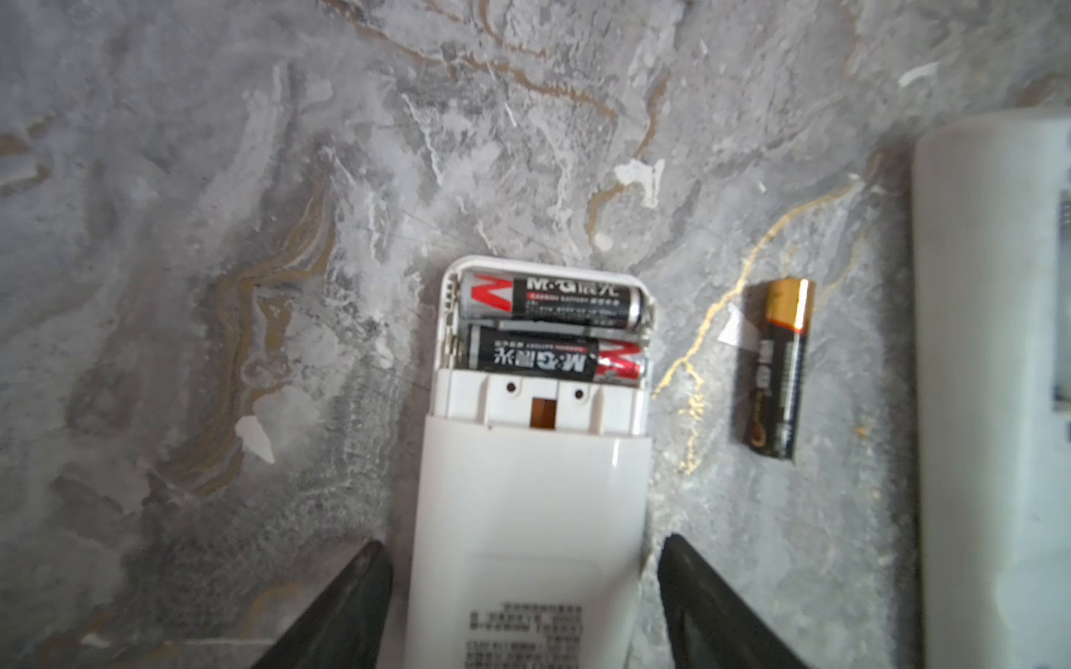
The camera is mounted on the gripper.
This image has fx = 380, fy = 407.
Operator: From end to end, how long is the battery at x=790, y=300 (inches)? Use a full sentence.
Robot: At its longest, the battery at x=790, y=300 measures roughly 1.7 inches.
